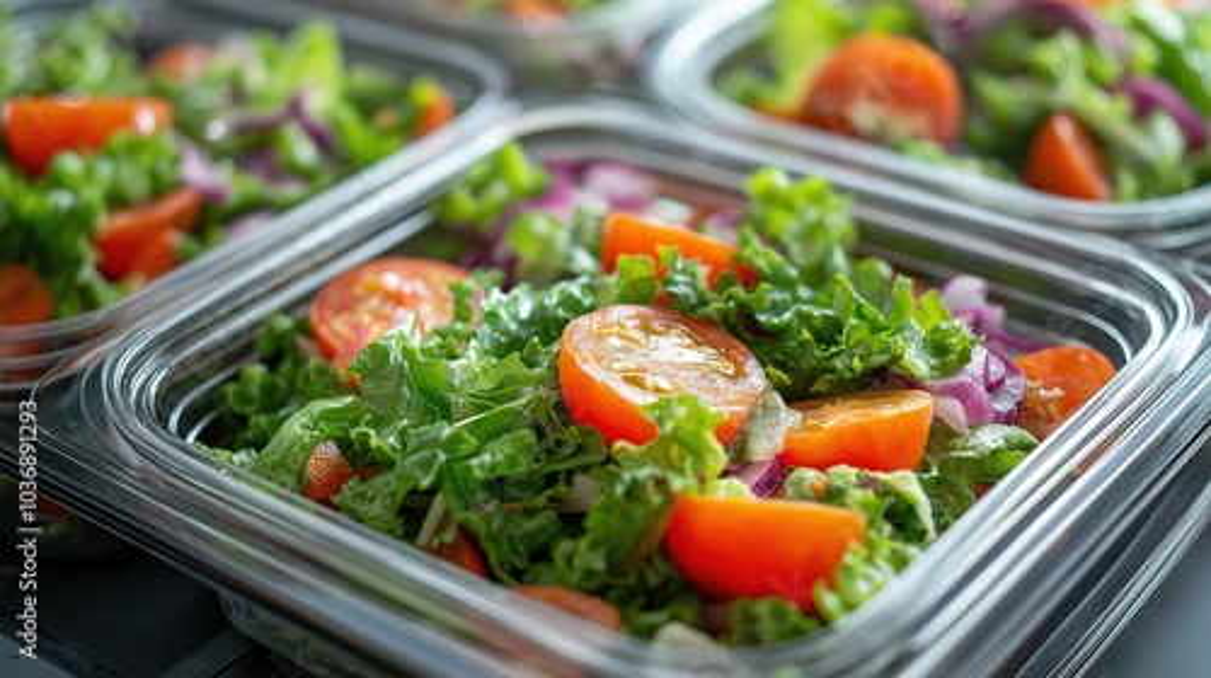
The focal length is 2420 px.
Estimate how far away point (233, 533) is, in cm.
37.9
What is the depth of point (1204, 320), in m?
0.428
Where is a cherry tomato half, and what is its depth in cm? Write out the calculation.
Pixel: (652, 369)
Endpoints: (560, 364), (764, 376)
Apparent span = √((764 − 560)² + (376 − 364)²) = 204 px
Physical span ≈ 3.3 cm
Depth = focal length × physical span / apparent span = 2420 × 3.3 / 204 = 39.1 cm
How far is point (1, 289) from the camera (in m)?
0.484
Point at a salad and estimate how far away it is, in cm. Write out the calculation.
Pixel: (647, 400)
Endpoints: (233, 378), (1069, 415)
Apparent span = √((1069 − 233)² + (415 − 378)²) = 837 px
Physical span ≈ 13.8 cm
Depth = focal length × physical span / apparent span = 2420 × 13.8 / 837 = 39.9 cm
